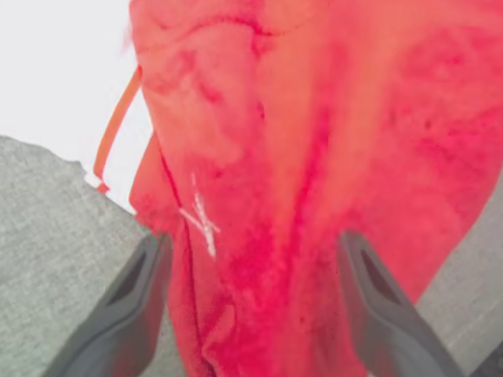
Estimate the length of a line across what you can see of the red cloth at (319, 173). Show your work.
Actual size ~ 12.9 cm
Edge pixels: (133, 39), (442, 261)
Size in the image = sqrt((442 - 133)**2 + (261 - 39)**2) = 380 px
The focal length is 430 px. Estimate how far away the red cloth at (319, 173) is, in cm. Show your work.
Depth = focal length * actual size / size in the image = 430 * 12.9 / 380 = 14.6 cm
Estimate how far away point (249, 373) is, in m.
0.124
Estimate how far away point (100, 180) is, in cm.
14.0
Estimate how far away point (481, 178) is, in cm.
15.2
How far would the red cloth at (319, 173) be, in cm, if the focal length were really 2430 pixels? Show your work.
Depth = focal length * actual size / size in the image = 2430 * 12.9 / 380 = 82.5 cm
